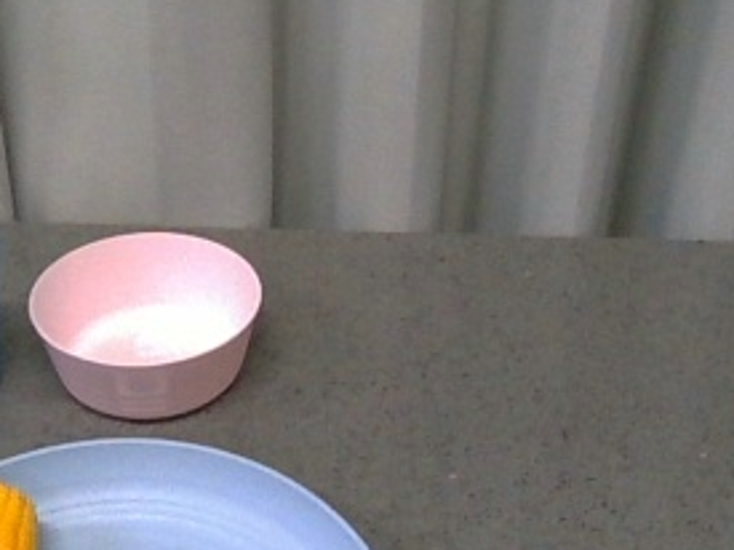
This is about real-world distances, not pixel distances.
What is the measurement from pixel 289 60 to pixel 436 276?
0.16 m

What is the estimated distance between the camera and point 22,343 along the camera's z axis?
1.867ft

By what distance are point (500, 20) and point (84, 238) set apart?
0.971 feet

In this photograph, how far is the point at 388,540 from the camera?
0.47 m

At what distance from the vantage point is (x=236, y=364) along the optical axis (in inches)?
21.14

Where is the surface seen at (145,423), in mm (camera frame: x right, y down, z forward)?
(-110, 73, 522)

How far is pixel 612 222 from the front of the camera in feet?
2.42

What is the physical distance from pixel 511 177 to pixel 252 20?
0.667 ft

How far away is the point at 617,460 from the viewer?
0.52m

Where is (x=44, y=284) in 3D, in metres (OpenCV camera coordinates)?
(-0.169, 0.005, 0.543)

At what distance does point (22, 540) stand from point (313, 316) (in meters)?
0.24

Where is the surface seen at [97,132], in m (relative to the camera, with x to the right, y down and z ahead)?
(-0.169, -0.090, 0.652)

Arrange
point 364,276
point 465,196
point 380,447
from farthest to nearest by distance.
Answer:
point 465,196
point 364,276
point 380,447

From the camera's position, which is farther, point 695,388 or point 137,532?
point 695,388

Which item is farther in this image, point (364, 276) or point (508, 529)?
point (364, 276)

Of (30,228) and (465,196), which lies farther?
(465,196)

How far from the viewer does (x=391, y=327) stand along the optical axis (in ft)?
1.98

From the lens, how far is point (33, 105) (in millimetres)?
648

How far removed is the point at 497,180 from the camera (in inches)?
28.26

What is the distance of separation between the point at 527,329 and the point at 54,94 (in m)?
0.32

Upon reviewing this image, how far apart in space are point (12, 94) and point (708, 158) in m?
0.44

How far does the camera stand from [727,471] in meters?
0.52

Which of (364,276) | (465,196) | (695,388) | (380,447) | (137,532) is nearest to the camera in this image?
(137,532)
